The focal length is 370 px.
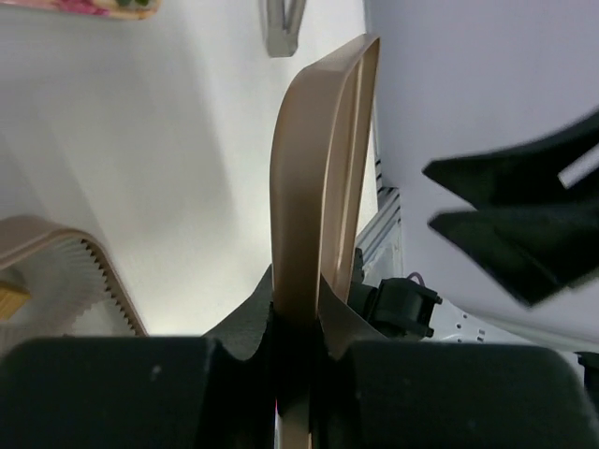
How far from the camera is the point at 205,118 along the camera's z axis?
0.318 m

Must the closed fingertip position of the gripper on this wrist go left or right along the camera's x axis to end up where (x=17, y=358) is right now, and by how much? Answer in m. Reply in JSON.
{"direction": "left", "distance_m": 0.022}

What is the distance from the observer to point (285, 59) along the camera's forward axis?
400 millimetres

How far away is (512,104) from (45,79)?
62.7 cm

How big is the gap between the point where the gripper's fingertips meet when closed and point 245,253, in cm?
24.8

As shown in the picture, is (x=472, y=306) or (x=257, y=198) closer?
(x=257, y=198)

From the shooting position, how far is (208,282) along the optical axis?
35.0 centimetres

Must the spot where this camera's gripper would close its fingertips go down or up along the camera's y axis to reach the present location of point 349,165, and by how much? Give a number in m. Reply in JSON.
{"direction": "up", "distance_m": 0.057}

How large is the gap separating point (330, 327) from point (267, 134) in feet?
1.099

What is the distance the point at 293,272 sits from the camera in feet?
0.288

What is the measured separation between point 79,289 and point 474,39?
2.071 ft

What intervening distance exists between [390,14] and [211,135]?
1.515 ft

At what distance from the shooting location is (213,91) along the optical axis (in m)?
0.321

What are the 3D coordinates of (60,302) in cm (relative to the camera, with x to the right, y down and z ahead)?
(-14.7, 4.7, 22.3)

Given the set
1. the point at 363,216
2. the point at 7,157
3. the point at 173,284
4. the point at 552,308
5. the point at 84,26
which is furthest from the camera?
the point at 552,308

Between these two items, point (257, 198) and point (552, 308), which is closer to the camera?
point (257, 198)

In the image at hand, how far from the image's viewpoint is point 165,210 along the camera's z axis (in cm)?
29.7

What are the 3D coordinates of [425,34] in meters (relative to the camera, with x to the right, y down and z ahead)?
(0.207, -0.319, 0.603)

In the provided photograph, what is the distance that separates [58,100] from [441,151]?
62.4cm

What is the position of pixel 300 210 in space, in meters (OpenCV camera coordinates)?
(0.000, -0.004, 0.082)

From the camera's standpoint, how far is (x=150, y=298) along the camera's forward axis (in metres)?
0.297

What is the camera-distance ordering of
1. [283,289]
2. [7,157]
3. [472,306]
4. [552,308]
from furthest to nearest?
[472,306]
[552,308]
[7,157]
[283,289]

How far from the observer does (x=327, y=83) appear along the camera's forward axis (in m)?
0.090

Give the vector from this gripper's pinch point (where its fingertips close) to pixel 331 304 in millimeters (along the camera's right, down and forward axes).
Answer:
(12, 3, -51)

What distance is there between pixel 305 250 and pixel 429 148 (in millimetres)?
674

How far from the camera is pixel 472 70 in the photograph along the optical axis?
594mm

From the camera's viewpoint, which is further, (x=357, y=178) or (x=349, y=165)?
(x=357, y=178)
